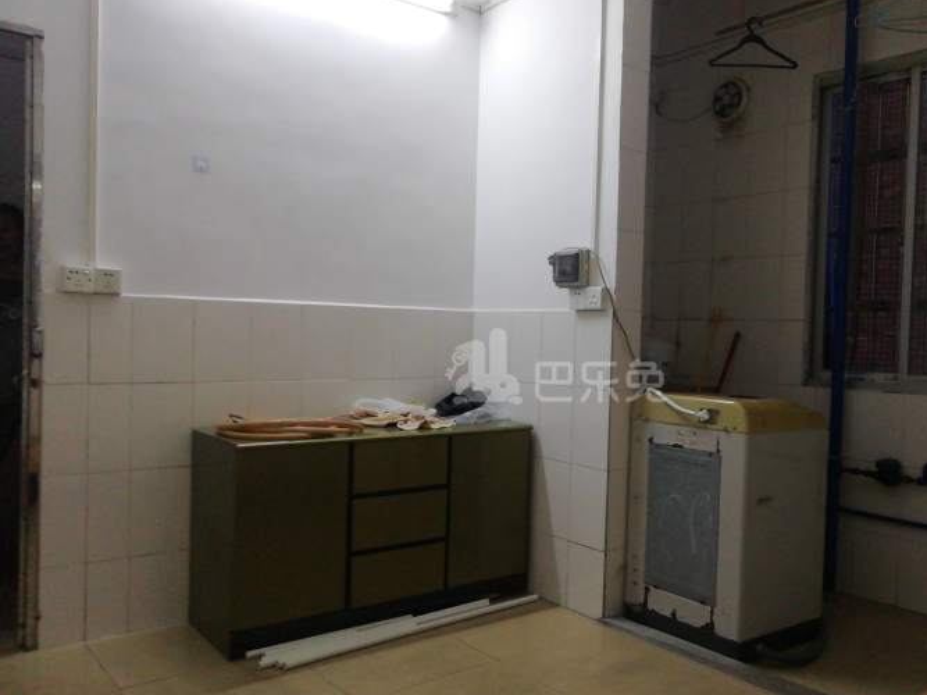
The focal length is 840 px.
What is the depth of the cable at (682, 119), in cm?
433.6
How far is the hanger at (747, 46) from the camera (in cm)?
372.0
